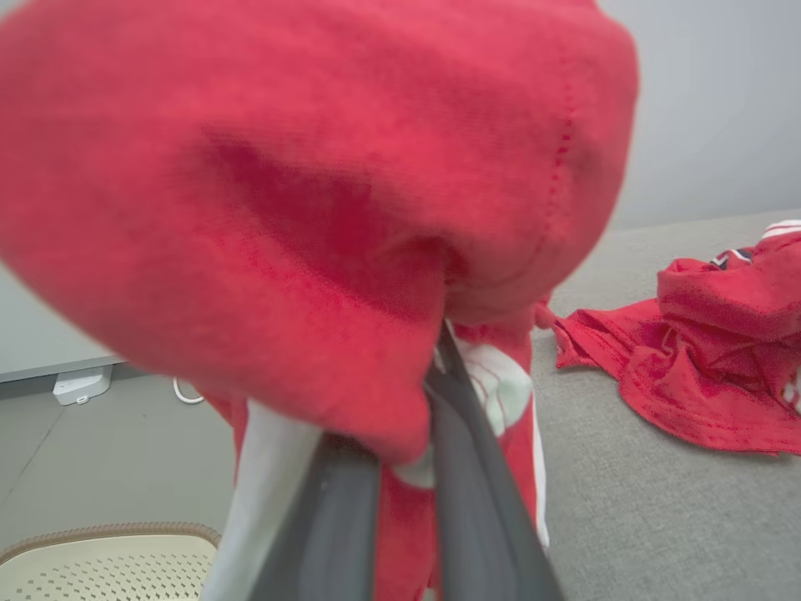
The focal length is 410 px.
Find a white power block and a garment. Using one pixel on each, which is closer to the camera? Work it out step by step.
White power block: pixel (82, 385), depth: about 80.7 cm
Garment: pixel (760, 351), depth: about 23.6 cm
Compare the depths: 23.6 < 80.7
Answer: garment
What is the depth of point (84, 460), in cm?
69.2
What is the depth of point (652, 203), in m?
0.794
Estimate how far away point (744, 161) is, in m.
0.770
